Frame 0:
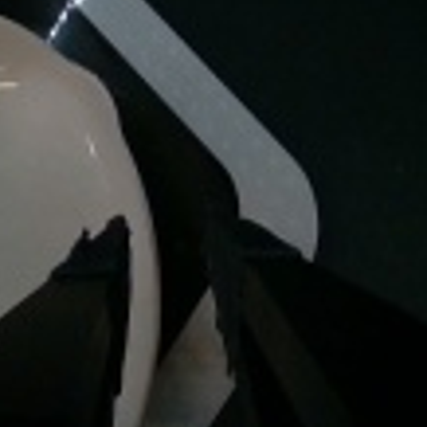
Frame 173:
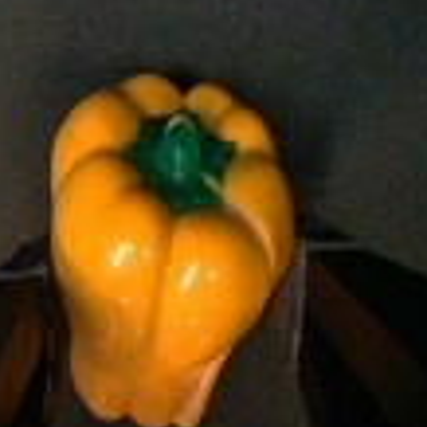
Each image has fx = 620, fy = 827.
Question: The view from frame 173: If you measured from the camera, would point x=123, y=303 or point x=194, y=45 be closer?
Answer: point x=123, y=303

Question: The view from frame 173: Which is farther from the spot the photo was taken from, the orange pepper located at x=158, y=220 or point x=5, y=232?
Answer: point x=5, y=232

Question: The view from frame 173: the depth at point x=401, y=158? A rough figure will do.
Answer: 15 centimeters

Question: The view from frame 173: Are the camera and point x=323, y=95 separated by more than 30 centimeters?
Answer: no

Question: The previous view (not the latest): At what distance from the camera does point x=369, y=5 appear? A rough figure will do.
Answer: 22 centimeters

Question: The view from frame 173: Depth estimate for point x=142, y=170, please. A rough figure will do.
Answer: 11 centimeters

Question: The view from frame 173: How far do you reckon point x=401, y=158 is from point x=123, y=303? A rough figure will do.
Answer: 8 centimeters

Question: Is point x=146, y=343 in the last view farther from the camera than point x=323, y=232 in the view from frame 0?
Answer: no

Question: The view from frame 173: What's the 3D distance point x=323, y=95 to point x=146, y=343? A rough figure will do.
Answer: 6 centimeters

